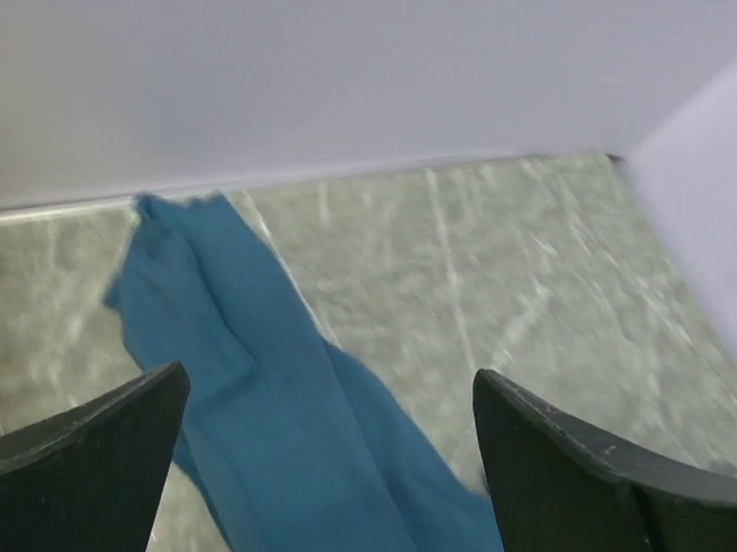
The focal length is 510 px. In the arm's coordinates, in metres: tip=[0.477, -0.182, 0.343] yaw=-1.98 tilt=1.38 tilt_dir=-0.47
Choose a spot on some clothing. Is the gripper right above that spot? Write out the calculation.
Clothing: pixel (351, 529)
Where the gripper would land: (223, 512)
Error right in the image ≈ 0.106 m
Error up in the image ≈ -0.008 m
Image right, in the arm's axes = (cos(yaw), sin(yaw)) = (cos(-1.98), sin(-1.98)) = (-0.398, -0.917)
Image up, in the arm's axes = (-sin(yaw), cos(yaw)) = (0.917, -0.398)
Move = error right × image right + error up × image up = 0.106 × (-0.398, -0.917) + (-0.008) × (0.917, -0.398) = (-0.050, -0.094) m
Target = tip + move = (0.477, -0.182) + (-0.050, -0.094) = (0.427, -0.276) m
Distance to move = √((-0.050)² + (-0.094)²) = 0.106 m
Lined up (within 0.02 m)? 0.106 ≥ 0.02, so no
